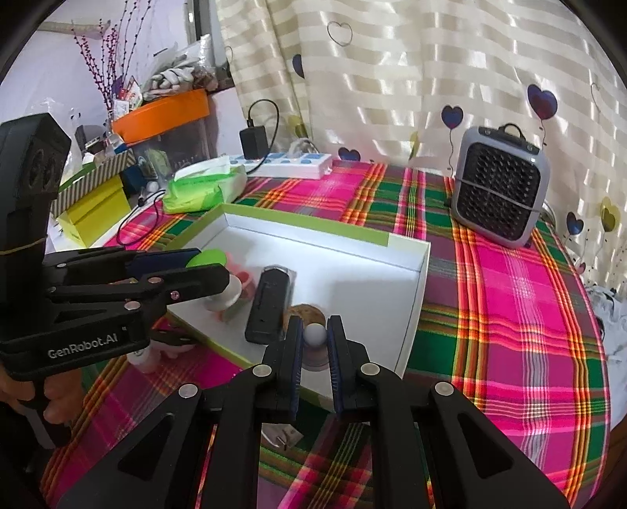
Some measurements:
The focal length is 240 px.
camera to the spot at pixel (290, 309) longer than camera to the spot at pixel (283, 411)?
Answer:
Yes
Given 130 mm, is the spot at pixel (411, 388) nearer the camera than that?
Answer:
Yes
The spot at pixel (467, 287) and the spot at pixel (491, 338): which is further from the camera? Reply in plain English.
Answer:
For the spot at pixel (467, 287) versus the spot at pixel (491, 338), the deeper object is the spot at pixel (467, 287).
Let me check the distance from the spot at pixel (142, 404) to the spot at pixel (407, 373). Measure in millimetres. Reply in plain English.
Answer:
Straight-line distance, the spot at pixel (142, 404) to the spot at pixel (407, 373): 204 mm.
